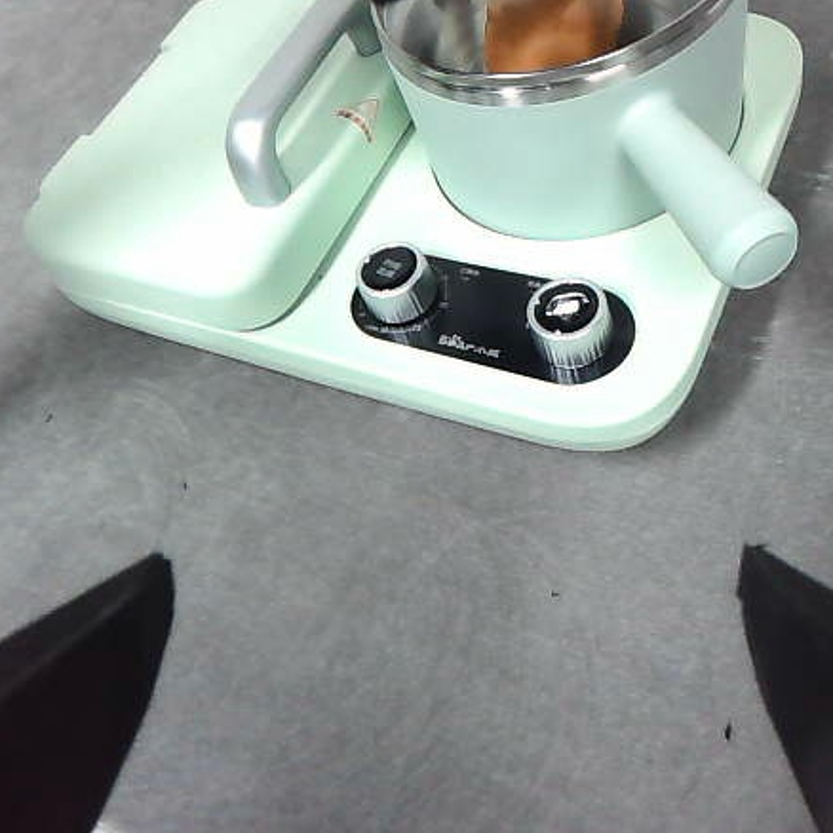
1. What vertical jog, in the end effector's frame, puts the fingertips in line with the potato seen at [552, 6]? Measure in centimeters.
8.5 cm up
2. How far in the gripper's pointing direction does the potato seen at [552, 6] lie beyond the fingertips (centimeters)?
28.6 cm
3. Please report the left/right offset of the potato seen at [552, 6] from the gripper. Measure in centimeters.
4.1 cm right
